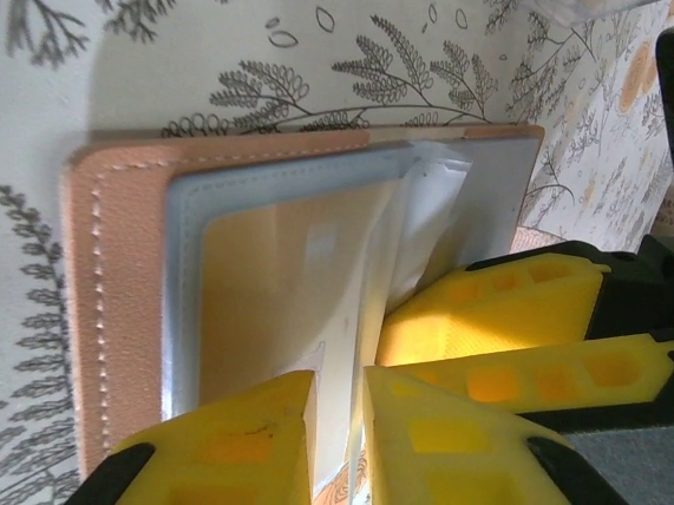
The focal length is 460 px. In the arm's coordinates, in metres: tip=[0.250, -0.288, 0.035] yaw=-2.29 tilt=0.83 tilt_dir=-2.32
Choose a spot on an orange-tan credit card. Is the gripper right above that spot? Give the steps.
Orange-tan credit card: at (269, 269)
Spot straight below the gripper: (285, 352)
Gap right in the picture ~ -0.002 m
Gap up in the picture ~ 0.024 m
Picture right, in the arm's axes = (cos(yaw), sin(yaw)) = (cos(-2.29), sin(-2.29)) = (-0.659, -0.752)
Picture up, in the arm's axes = (-sin(yaw), cos(yaw)) = (0.752, -0.659)
Move = gap right * picture right + gap up * picture up = -0.002 * (-0.659, -0.752) + 0.024 * (0.752, -0.659) = (0.019, -0.014) m
New position = tip + move = (0.250, -0.288) + (0.019, -0.014) = (0.269, -0.302) m
Distance to move = sqrt(0.019**2 + (-0.014)**2) = 0.024 m
Lined up (within 0.02 m)? 0.024 >= 0.02, so no
